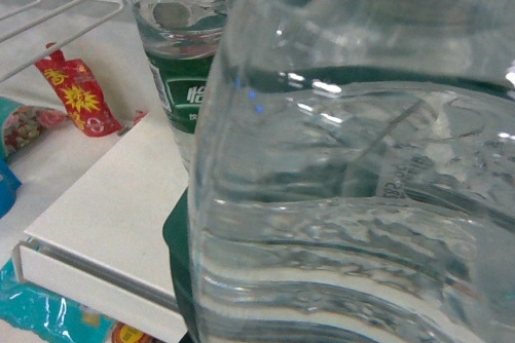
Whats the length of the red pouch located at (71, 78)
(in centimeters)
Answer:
16.0 cm.
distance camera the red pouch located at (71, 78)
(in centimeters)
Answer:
65.3 cm.
